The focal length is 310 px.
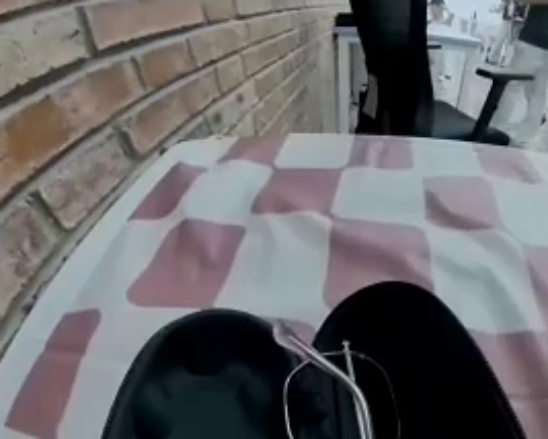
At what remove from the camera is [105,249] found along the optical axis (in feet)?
0.822

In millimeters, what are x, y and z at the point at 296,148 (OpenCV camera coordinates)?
(22, -75, 337)

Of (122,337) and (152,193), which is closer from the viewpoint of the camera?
(122,337)

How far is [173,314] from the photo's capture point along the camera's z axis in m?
0.179

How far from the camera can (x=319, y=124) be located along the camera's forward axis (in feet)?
4.547

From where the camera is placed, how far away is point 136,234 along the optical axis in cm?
25.5

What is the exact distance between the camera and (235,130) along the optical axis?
0.597m

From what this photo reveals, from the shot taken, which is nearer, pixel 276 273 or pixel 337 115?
pixel 276 273

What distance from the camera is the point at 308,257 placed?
0.197m

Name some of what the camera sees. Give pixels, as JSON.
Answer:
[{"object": "glasses", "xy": [360, 425]}]

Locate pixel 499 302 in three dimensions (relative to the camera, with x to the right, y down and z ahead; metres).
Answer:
(0.126, 0.043, 0.139)

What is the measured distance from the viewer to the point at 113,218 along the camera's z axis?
286mm

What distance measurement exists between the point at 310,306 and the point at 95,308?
14.4 centimetres

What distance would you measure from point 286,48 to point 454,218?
32.59 inches

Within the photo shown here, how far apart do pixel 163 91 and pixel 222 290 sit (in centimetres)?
30.8

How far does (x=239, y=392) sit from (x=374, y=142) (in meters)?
0.290

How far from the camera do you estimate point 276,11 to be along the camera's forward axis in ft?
2.531
